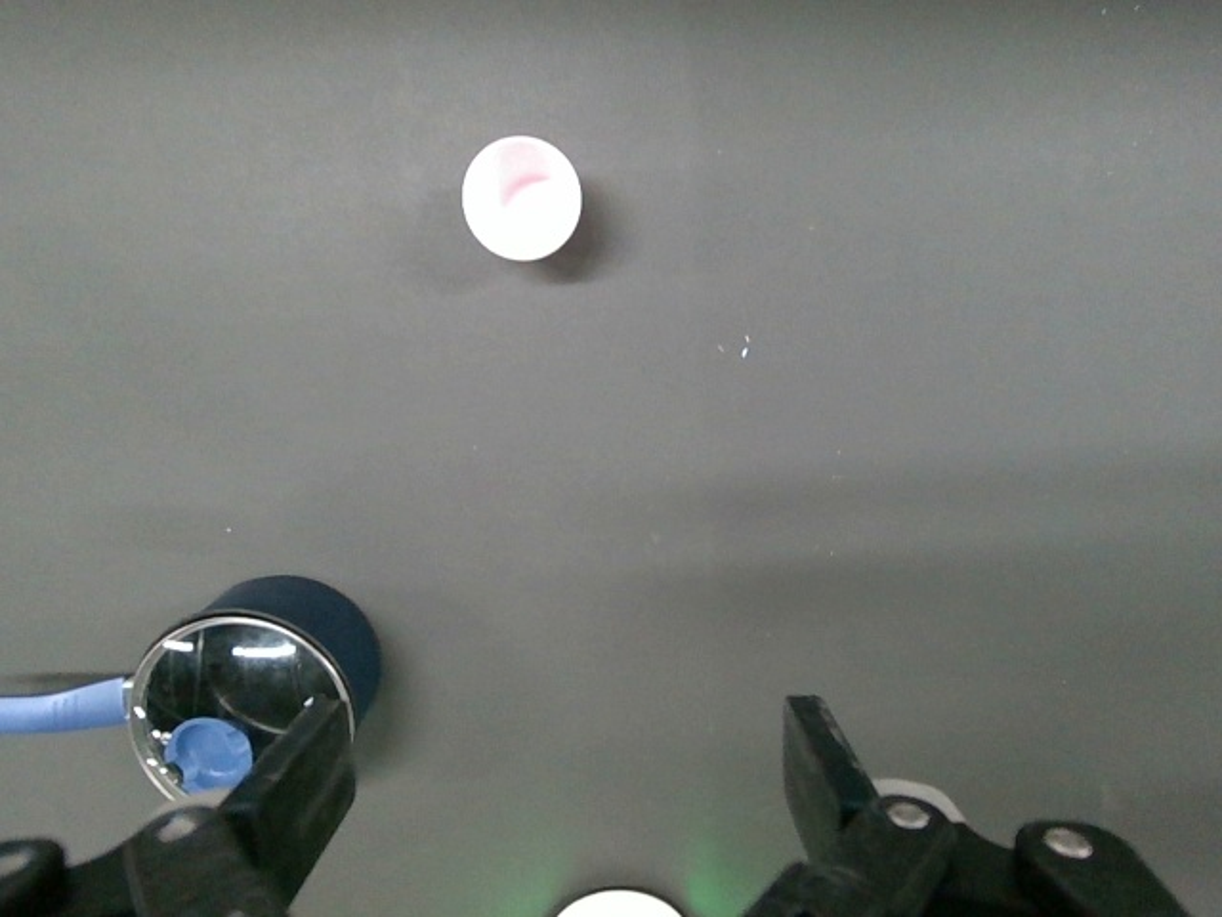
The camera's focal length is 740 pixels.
Q1. Let me know whether the cup exceeds 4 cm in width. Reply YES or NO.
A1. YES

Q2. Where along the depth axis is the blue pot, counting from the camera?
A2. ~55.4 cm

Q3. What's the distance to the cup from the camera position?
A3. ~52.3 cm

